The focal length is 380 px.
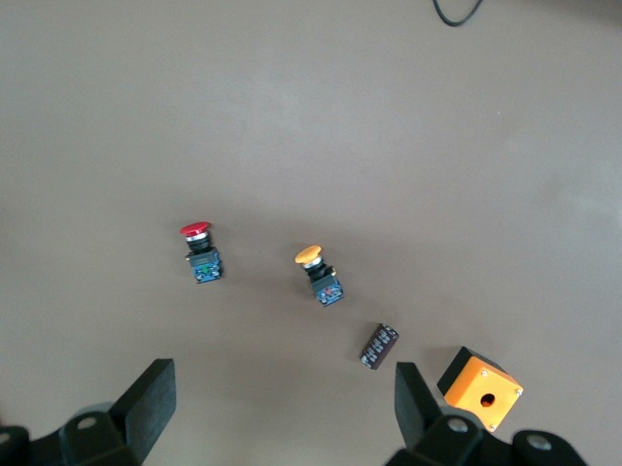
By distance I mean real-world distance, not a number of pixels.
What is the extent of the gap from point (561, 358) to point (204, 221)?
0.575 m

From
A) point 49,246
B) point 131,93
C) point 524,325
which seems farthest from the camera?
point 524,325

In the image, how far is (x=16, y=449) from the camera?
0.097 m

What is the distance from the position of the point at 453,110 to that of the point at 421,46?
0.305ft

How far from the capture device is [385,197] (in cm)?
52.0

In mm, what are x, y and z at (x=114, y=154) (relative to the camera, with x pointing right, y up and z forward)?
(-265, 106, 496)

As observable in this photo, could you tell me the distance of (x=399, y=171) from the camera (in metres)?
0.514

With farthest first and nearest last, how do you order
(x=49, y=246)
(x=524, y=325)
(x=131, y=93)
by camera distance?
(x=524, y=325)
(x=49, y=246)
(x=131, y=93)

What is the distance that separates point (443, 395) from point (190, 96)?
1.807ft

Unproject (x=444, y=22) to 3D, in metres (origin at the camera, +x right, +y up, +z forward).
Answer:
(0.169, 0.274, 0.481)

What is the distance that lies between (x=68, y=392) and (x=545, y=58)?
2.699ft

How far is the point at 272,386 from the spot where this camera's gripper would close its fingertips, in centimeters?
44.0

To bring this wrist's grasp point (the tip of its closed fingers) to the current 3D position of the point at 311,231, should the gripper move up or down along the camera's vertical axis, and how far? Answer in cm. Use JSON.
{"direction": "up", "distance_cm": 6.4}

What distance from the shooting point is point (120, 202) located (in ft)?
1.666

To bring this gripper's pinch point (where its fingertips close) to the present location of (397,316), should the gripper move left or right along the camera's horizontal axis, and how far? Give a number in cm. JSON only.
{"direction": "right", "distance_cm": 13.5}

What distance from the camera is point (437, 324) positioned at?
1.829 ft

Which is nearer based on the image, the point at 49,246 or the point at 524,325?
the point at 49,246

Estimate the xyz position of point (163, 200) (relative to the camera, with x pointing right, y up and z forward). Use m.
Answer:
(-0.203, 0.046, 0.510)

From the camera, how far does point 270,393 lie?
1.863 feet

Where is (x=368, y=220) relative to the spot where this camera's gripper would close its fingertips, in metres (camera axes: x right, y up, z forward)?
(0.088, 0.079, 0.361)

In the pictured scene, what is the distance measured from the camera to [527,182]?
0.523 meters

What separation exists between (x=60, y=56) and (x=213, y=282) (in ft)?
1.146

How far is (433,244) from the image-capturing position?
53.4 cm

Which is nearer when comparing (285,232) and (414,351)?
(285,232)

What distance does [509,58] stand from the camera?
49.2 cm

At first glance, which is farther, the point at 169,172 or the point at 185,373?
the point at 185,373

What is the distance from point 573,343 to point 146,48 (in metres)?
0.740
